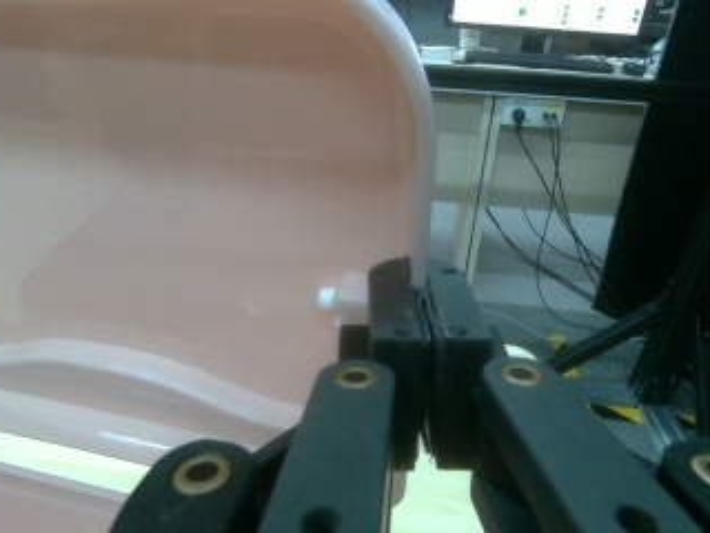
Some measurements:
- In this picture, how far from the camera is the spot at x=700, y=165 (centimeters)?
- That's 104.0 cm.
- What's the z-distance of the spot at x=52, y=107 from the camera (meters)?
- Roughly 0.177 m.
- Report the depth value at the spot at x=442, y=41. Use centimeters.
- Depth: 176.2 cm.
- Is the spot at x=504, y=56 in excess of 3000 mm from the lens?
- no
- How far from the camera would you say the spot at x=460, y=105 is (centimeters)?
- Its depth is about 142.1 cm.
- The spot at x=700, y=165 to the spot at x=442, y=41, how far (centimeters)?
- 104.1 cm
